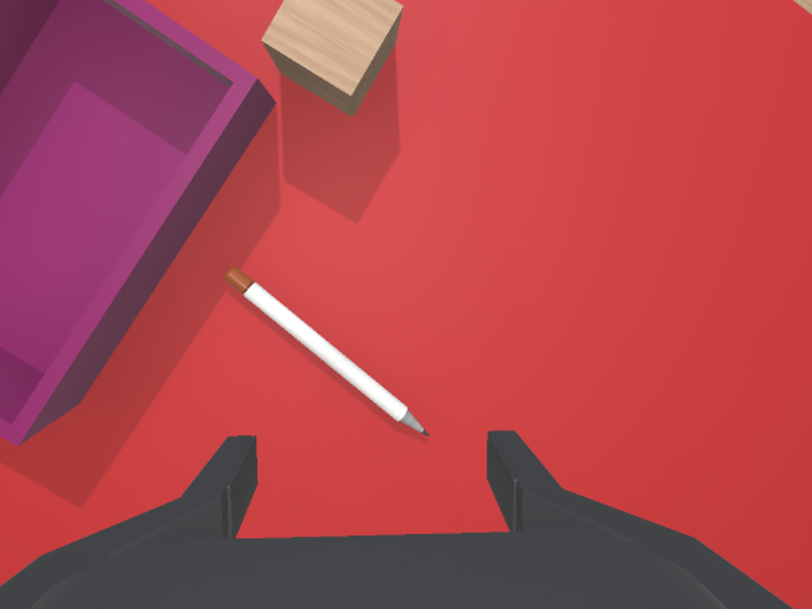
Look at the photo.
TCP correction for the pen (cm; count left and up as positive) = (2.1, 0.5)
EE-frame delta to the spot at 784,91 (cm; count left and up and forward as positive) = (-17.9, 11.3, 8.6)
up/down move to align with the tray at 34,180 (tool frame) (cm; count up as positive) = 7.4
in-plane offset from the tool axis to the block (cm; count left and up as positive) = (1.3, 12.1)
